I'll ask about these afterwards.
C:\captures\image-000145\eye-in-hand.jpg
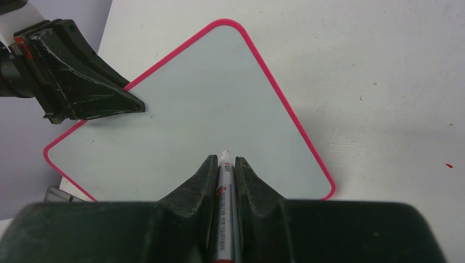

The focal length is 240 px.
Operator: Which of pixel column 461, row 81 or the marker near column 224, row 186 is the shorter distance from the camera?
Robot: The marker near column 224, row 186.
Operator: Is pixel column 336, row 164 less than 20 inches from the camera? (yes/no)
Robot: Yes.
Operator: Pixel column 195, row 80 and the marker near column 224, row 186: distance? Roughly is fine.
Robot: 7 inches.
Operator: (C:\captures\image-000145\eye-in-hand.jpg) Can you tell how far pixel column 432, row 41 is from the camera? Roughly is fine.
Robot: 13 inches.
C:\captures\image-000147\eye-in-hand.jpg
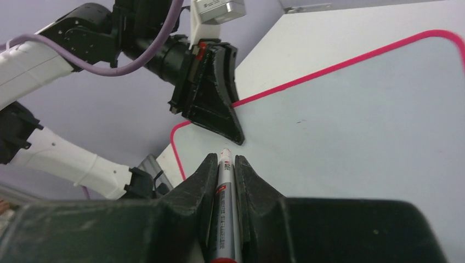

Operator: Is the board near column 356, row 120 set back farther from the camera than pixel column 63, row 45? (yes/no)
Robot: No.
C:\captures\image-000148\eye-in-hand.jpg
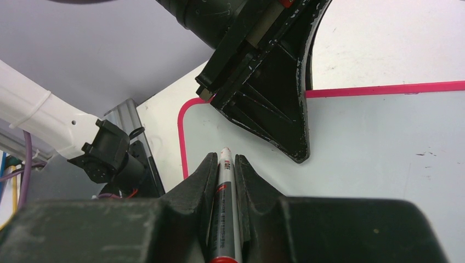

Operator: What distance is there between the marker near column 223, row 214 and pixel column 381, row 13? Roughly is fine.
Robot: 25 inches.
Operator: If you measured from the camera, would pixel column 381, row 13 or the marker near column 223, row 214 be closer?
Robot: The marker near column 223, row 214.
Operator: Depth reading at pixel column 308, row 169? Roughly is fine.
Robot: 7 inches.
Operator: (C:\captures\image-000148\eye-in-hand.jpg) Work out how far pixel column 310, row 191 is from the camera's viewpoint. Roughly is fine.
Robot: 7 inches.
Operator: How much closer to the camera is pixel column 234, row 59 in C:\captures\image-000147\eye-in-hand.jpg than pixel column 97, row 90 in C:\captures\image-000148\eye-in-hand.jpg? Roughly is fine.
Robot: 13 inches.
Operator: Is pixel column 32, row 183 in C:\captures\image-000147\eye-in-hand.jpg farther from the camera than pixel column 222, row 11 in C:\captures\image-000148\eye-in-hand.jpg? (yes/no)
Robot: Yes.
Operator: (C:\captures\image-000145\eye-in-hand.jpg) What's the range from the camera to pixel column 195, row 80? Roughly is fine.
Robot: 11 inches.
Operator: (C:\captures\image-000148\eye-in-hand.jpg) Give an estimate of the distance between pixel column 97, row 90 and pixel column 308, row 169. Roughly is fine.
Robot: 25 inches.
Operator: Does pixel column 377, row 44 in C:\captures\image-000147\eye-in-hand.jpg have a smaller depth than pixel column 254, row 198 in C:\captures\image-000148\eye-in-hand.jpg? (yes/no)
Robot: No.
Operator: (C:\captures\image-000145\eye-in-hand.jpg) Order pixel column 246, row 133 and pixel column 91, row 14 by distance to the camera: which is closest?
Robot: Pixel column 246, row 133.
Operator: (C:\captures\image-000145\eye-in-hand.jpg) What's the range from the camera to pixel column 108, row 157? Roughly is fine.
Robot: 14 inches.
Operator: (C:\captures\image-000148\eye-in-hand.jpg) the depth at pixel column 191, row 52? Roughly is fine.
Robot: 27 inches.
